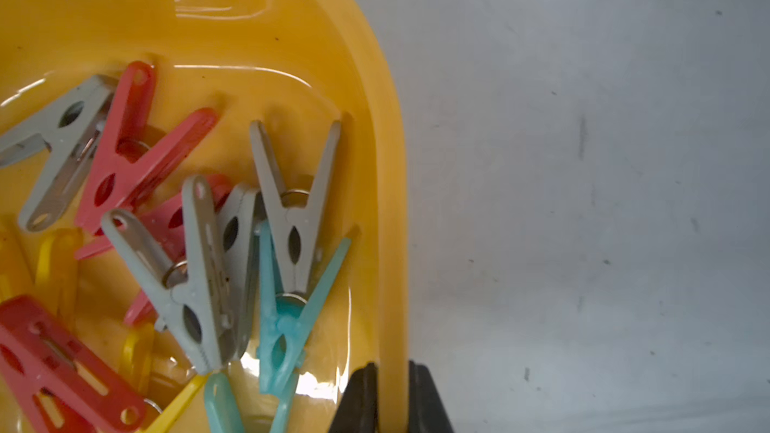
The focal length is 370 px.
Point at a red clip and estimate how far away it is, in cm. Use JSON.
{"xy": [39, 356], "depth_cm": 11.7}
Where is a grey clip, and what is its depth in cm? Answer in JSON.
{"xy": [61, 129], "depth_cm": 12.5}
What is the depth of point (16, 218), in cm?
13.6
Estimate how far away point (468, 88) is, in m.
0.134
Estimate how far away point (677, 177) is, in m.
0.134
